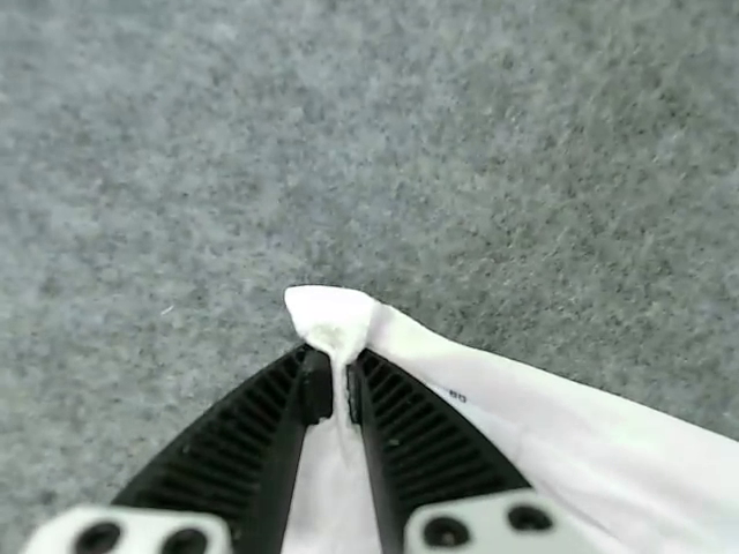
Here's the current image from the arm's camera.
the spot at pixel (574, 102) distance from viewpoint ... 115 mm
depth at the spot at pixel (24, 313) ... 111 mm
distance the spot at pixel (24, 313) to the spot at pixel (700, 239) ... 153 mm
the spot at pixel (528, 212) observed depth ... 119 mm
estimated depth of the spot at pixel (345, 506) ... 123 mm
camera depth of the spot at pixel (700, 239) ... 125 mm
